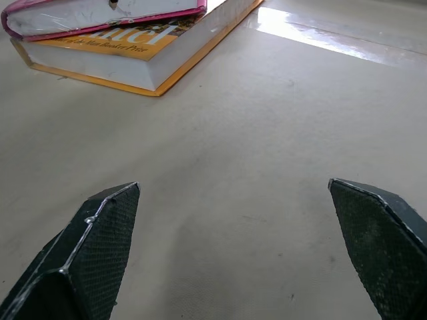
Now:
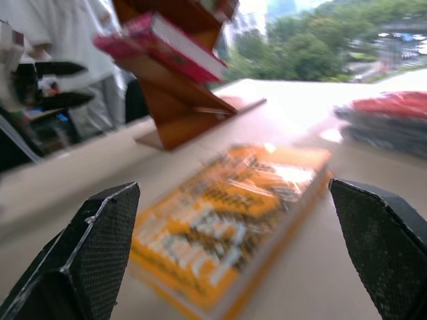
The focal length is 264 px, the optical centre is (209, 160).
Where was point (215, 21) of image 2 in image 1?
out of view
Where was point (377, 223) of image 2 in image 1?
on the gripper
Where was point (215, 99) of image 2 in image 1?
out of view
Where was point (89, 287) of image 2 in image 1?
on the gripper
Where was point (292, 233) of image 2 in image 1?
[227, 22]
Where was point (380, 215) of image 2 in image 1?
on the gripper
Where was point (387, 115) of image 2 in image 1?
out of view
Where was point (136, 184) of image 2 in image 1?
on the gripper
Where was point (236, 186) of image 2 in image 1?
out of view
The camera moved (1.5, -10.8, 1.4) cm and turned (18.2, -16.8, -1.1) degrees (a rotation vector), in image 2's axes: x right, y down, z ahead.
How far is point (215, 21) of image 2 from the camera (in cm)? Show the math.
Same point in image 1: out of view, so can't triangulate
Estimated depth ≈ 49.6 cm
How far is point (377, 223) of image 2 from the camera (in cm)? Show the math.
Same point in image 1: it moves with the camera, so can't triangulate
Estimated depth ≈ 7.2 cm
